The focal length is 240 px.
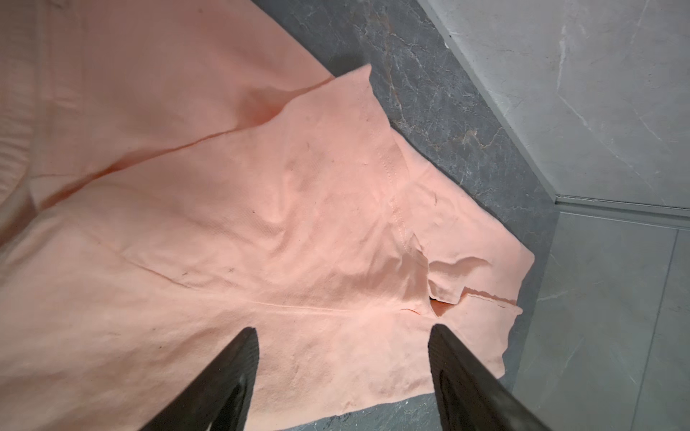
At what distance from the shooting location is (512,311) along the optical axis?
1.466 feet

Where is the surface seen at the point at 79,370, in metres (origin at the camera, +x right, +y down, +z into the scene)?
(-0.129, 0.074, 0.117)

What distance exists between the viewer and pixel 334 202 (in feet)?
0.61

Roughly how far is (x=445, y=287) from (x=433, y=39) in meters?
0.26

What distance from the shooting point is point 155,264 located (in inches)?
5.06

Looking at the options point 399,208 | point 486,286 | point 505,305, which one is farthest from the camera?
point 505,305

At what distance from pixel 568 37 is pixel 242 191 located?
0.34 metres

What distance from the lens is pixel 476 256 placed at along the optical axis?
357mm

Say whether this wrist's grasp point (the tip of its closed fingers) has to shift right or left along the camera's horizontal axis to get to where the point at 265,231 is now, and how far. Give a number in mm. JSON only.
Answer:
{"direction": "left", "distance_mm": 51}

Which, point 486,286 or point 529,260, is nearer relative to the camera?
point 486,286

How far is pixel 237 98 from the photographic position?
14.0cm

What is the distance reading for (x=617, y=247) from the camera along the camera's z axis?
0.55 m

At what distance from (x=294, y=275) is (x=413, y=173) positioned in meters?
0.14

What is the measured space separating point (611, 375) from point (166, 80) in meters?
0.86

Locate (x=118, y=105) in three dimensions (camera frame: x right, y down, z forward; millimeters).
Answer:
(-105, -44, 112)

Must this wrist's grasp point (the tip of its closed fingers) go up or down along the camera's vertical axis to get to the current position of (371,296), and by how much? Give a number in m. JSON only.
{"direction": "down", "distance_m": 0.023}

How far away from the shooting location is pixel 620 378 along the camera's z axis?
0.50 meters

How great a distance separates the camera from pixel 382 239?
225 mm

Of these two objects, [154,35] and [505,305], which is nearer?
[154,35]

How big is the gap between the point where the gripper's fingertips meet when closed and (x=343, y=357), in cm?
14.4

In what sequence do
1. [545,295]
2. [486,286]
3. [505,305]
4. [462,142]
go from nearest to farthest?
[462,142] → [486,286] → [505,305] → [545,295]

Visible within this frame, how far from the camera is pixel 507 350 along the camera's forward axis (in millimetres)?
504

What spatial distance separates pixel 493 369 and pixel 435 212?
0.36 metres

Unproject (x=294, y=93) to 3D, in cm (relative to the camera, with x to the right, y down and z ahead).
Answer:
(-3.3, -7.0, 16.0)

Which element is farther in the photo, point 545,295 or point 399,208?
point 545,295

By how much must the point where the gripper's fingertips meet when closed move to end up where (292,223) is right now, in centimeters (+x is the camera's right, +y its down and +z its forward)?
(-3.6, -4.0, 7.4)

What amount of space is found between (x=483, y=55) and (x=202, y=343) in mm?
385
